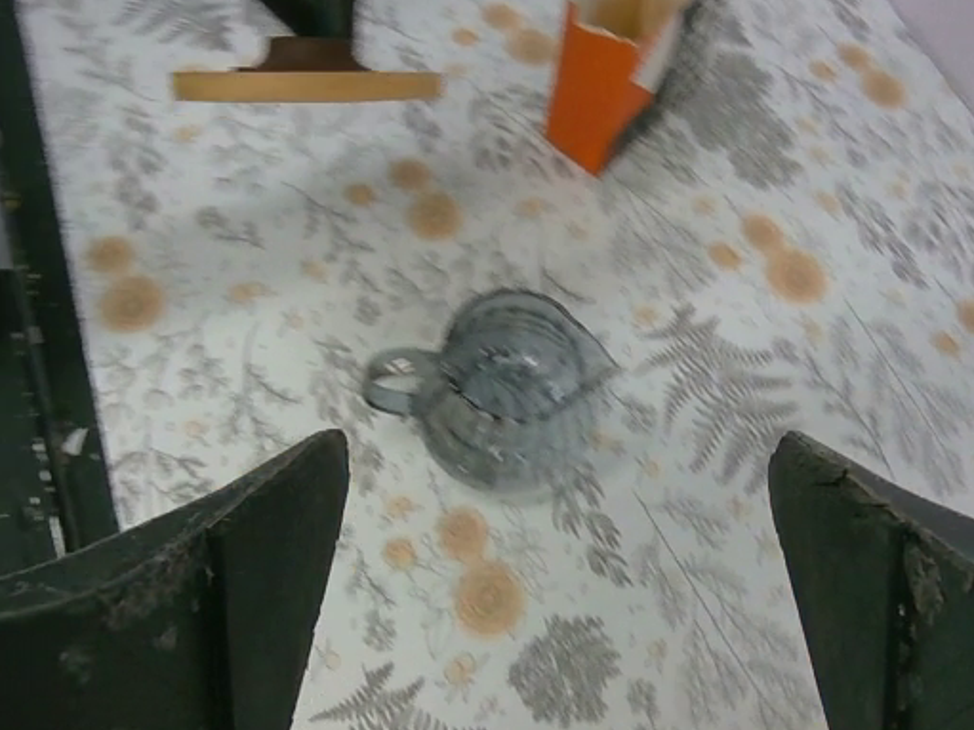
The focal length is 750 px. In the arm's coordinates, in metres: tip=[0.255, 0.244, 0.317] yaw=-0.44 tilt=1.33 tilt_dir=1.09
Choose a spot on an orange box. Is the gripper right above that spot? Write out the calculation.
Orange box: pixel (605, 94)
Where the gripper would land: (478, 624)
Error right in the picture ≈ 0.066 m
Error up in the picture ≈ 0.320 m
Picture right, in the arm's axes = (cos(yaw), sin(yaw)) = (cos(-0.44), sin(-0.44)) = (0.905, -0.426)
Picture up, in the arm's axes = (-sin(yaw), cos(yaw)) = (0.426, 0.905)
Move = error right × picture right + error up × picture up = 0.066 × (0.905, -0.426) + 0.320 × (0.426, 0.905) = (0.196, 0.261) m
Target = tip + move = (0.255, 0.244) + (0.196, 0.261) = (0.451, 0.505) m
Distance to move = √(0.196² + 0.261²) = 0.326 m
Lined up (within 0.02 m)? 0.326 ≥ 0.02, so no
